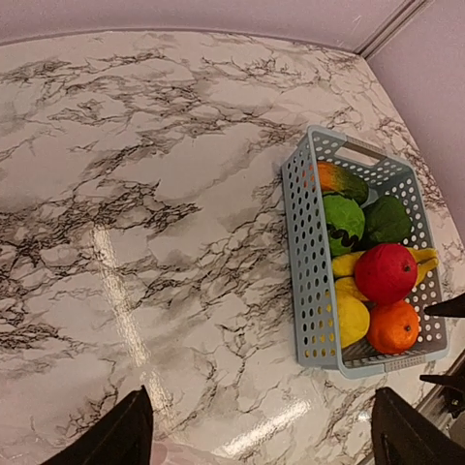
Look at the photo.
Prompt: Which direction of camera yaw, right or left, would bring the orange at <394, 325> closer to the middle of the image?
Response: right

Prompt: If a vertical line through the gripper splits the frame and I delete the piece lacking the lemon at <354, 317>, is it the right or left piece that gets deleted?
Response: left

